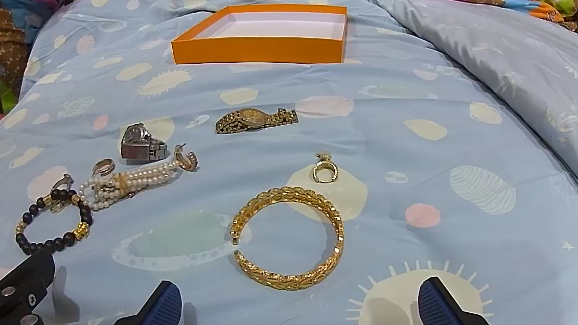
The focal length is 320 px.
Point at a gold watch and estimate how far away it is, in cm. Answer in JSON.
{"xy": [243, 119], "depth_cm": 22.9}
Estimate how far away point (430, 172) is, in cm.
19.3
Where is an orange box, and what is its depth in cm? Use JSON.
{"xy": [226, 27], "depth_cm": 44.8}
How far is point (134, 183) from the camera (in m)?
0.183
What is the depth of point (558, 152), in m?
0.206
